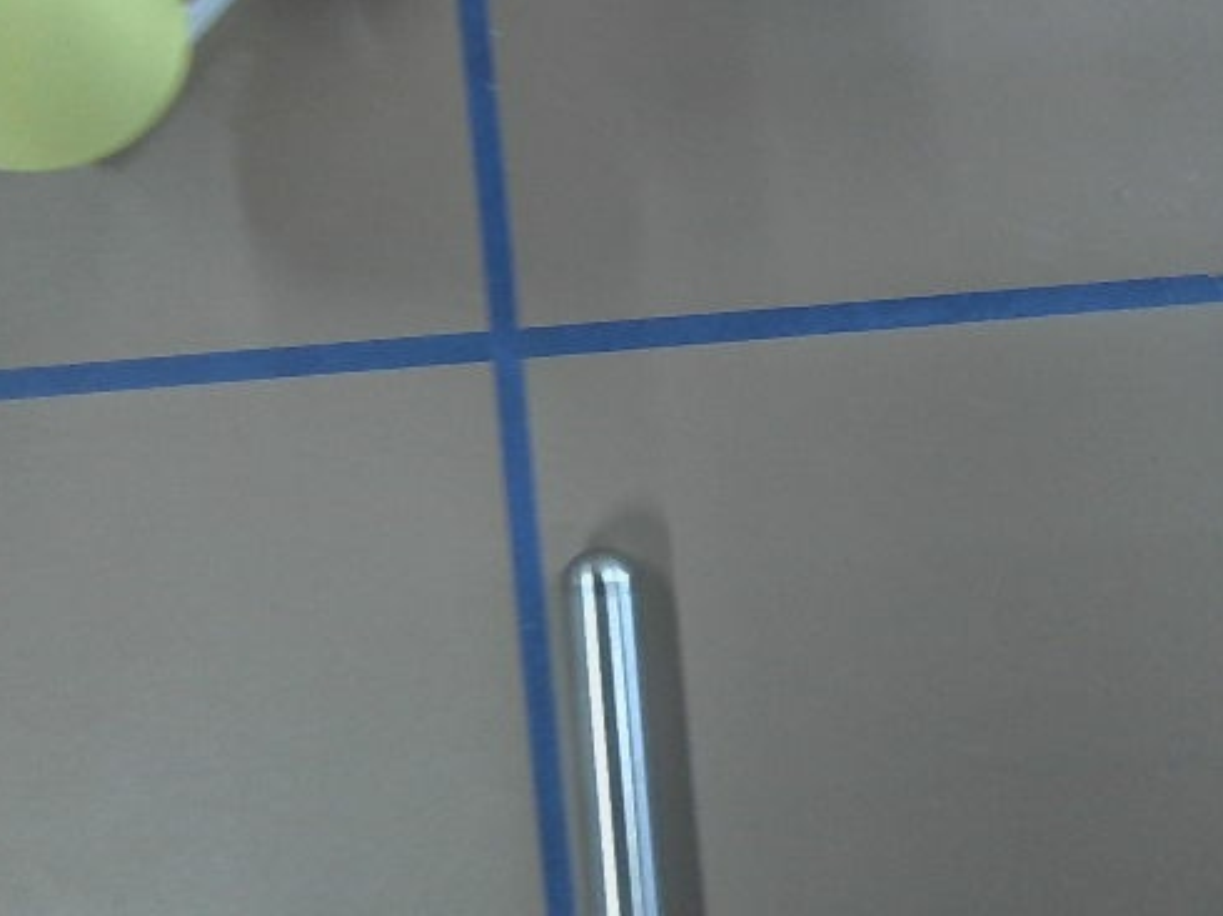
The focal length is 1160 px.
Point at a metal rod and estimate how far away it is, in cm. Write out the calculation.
Position in the image: (605, 597)
Edges: (582, 737), (644, 732)
Apparent size = √((644 − 582)² + (737 − 732)²) = 62 px
Real size ≈ 2.1 cm
Depth = focal length × real size ÷ apparent size = 1160 × 2.1 ÷ 62 = 39.3 cm
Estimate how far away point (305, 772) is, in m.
0.38
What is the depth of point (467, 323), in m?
0.38
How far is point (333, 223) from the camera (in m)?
0.38
